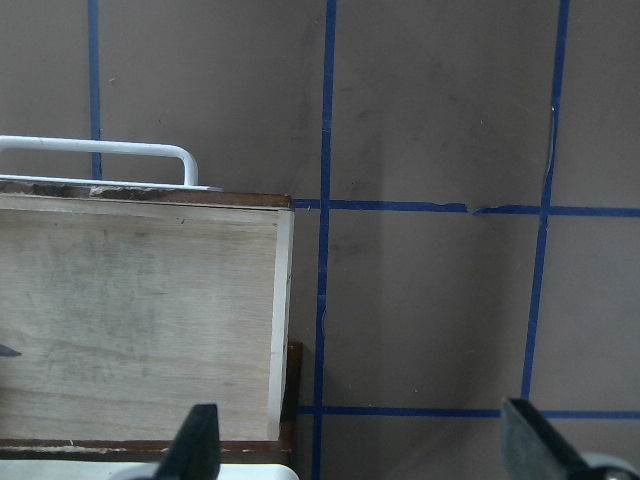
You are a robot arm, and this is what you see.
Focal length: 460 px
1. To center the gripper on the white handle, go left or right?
left
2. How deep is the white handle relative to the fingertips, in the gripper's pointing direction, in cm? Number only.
19.9
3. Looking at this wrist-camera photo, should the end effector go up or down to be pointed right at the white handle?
up
